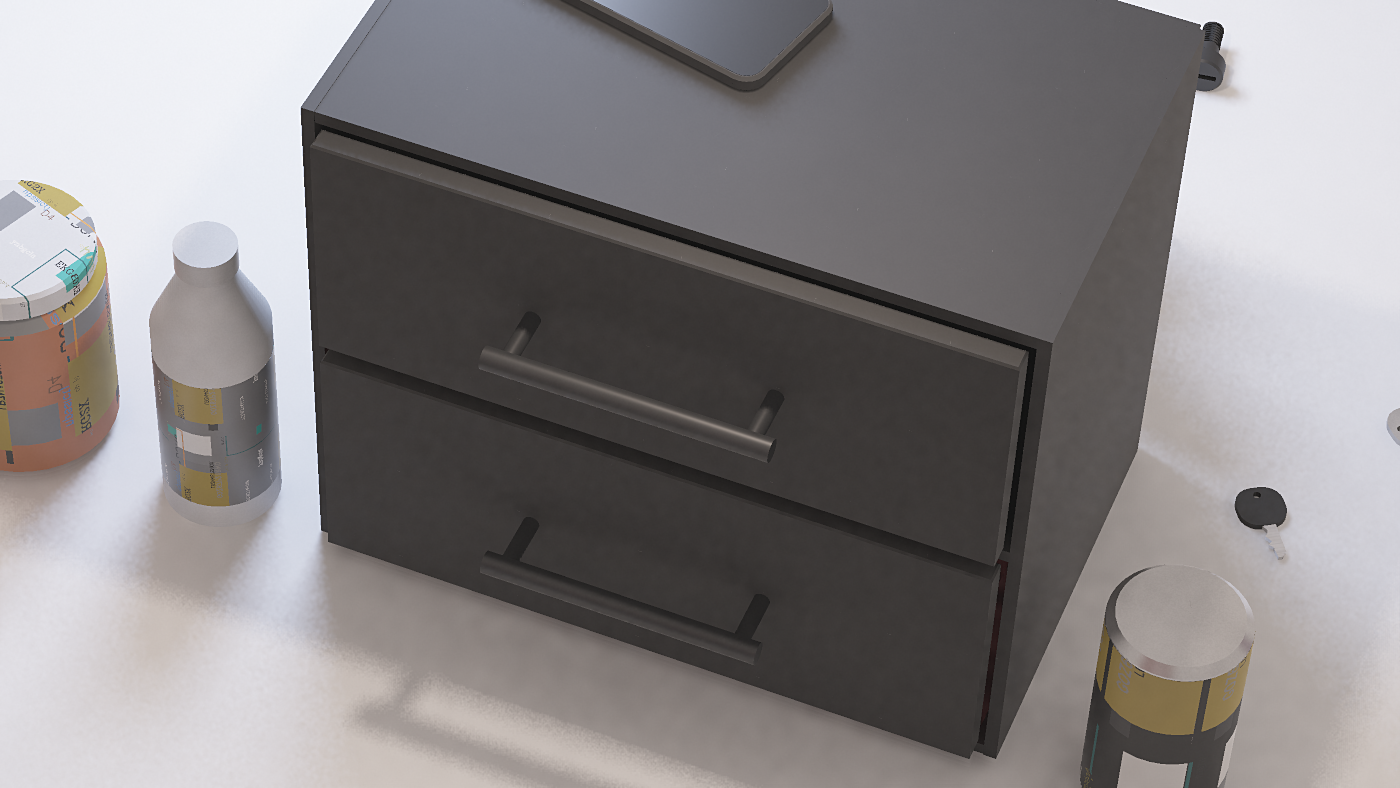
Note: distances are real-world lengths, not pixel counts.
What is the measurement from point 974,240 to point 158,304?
40.5 centimetres

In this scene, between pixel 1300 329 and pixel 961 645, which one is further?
pixel 1300 329

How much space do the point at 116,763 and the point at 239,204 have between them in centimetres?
36.4

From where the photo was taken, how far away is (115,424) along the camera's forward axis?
6.867 feet

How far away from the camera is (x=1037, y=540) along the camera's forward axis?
6.196 ft

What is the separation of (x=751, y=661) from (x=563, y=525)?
0.11m

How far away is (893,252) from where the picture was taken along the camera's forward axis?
179.9cm

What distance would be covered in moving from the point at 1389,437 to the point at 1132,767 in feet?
0.97

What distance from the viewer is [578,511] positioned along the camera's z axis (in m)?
1.95

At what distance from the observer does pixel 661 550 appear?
1.94 meters

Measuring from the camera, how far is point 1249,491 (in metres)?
2.08

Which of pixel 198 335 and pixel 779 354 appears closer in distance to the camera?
pixel 779 354

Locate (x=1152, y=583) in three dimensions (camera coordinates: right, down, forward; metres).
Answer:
(0.200, 0.084, 1.886)

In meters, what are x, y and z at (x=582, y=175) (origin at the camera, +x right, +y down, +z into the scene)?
(-0.050, -0.093, 1.824)

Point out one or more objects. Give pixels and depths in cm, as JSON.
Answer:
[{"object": "bolt", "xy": [1211, 58], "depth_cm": 226.6}, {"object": "key", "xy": [1263, 514], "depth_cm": 207.4}]

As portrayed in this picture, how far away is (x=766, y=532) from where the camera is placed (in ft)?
6.25

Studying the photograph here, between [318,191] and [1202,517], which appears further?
[1202,517]

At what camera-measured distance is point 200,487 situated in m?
2.03
